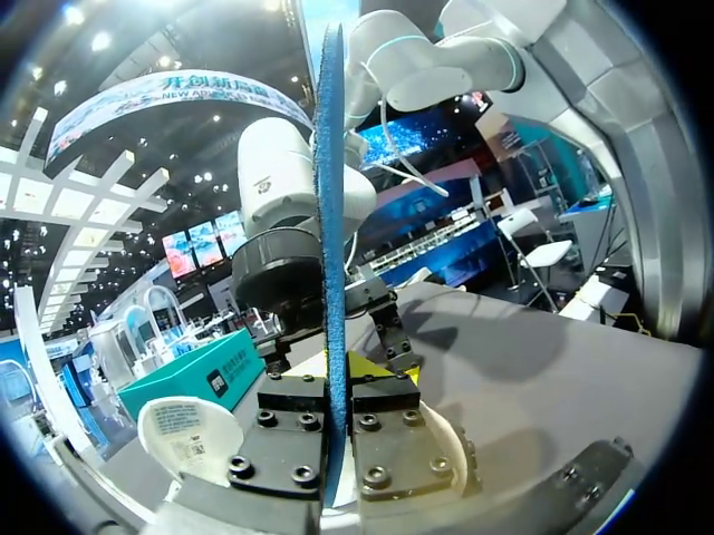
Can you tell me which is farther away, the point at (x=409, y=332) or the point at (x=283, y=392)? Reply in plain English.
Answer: That's the point at (x=409, y=332).
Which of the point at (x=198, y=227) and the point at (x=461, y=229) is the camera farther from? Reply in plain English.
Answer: The farther one is the point at (x=198, y=227).
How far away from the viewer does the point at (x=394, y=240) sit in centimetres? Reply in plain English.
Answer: That's 258.5cm.
